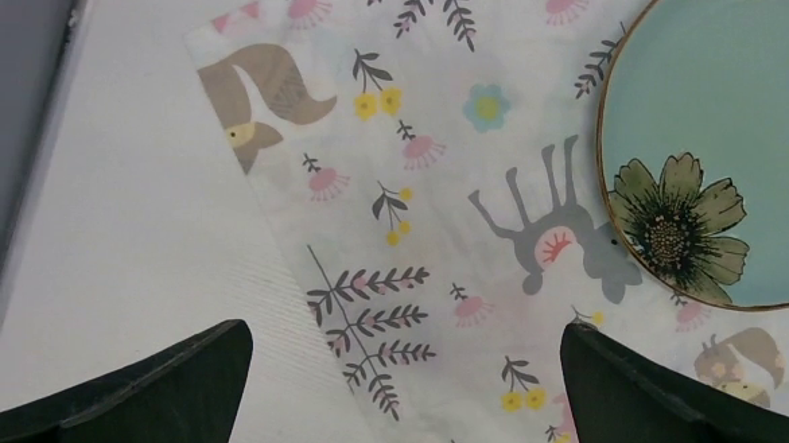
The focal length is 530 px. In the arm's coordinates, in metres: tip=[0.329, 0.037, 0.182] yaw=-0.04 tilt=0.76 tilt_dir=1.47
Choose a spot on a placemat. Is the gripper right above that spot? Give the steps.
Placemat: pixel (404, 210)
Spot straight below the gripper: (400, 267)
Gap right in the image ≈ 0.003 m
Gap up in the image ≈ 0.033 m
Image right, in the arm's axes = (cos(yaw), sin(yaw)) = (cos(-0.04), sin(-0.04)) = (0.999, -0.040)
Image up, in the arm's axes = (-sin(yaw), cos(yaw)) = (0.040, 0.999)
Move = gap right * image right + gap up * image up = 0.003 * (0.999, -0.040) + 0.033 * (0.040, 0.999) = (0.004, 0.033) m
New position = tip + move = (0.329, 0.037) + (0.004, 0.033) = (0.333, 0.070) m
Length of the move = sqrt(0.004^2 + 0.033^2) = 0.033 m
Lined up (within 0.02 m)? 0.033 >= 0.02, so no
